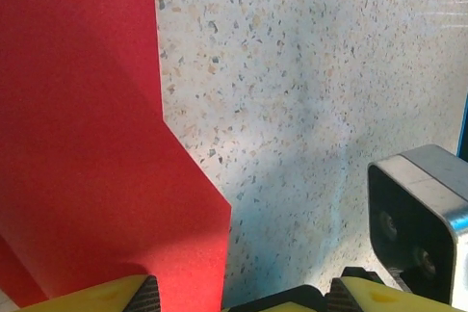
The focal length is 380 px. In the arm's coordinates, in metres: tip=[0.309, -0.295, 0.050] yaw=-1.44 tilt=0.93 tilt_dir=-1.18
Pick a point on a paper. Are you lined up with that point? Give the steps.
Paper: at (56, 118)
Going straight down, the gripper lands at: (198, 272)
Gap right in the picture ≈ -0.026 m
Gap up in the picture ≈ 0.044 m
Picture right, in the arm's axes = (cos(yaw), sin(yaw)) = (cos(-1.44), sin(-1.44)) = (0.130, -0.991)
Picture up, in the arm's axes = (-sin(yaw), cos(yaw)) = (0.991, 0.130)
Move = gap right * picture right + gap up * picture up = -0.026 * (0.130, -0.991) + 0.044 * (0.991, 0.130) = (0.040, 0.031) m
Target = tip + move = (0.309, -0.295) + (0.040, 0.031) = (0.349, -0.264) m
Length of the move = sqrt(0.040^2 + 0.031^2) = 0.051 m
Lined up (within 0.02 m)? 0.051 >= 0.02, so no
